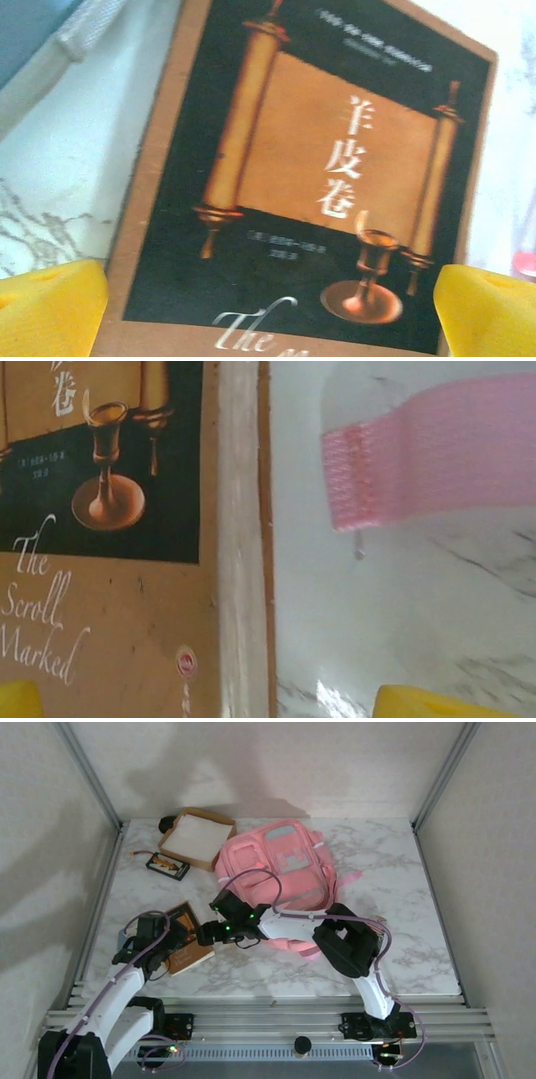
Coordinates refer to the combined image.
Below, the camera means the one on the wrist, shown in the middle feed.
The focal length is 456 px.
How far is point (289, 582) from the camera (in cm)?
12.6
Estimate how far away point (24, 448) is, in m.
0.17
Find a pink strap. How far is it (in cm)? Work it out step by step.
Pixel: (448, 452)
Edge pixels: (445, 385), (459, 508)
Apparent size = sqrt((459 - 445)**2 + (508 - 385)**2) = 124 px
True size ~ 2.8 cm
Depth = focal length * true size / apparent size = 456 * 2.8 / 124 = 10.3 cm
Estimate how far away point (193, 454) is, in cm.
11.4
